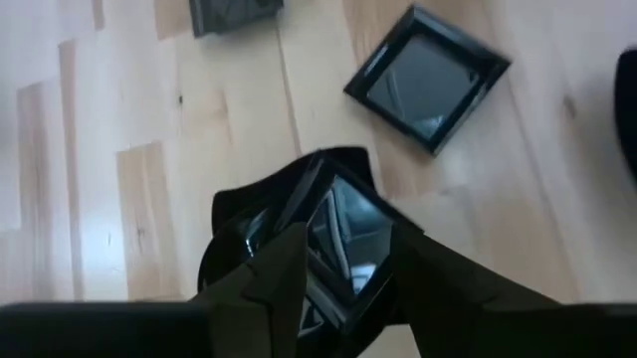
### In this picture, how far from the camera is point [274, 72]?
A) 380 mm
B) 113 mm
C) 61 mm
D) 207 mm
D)

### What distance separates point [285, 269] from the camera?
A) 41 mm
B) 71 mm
B)

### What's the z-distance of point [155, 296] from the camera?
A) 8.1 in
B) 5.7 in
A)

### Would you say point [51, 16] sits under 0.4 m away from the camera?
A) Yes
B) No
A)

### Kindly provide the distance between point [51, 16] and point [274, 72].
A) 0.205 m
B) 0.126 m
A)

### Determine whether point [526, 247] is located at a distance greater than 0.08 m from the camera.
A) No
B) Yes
B)

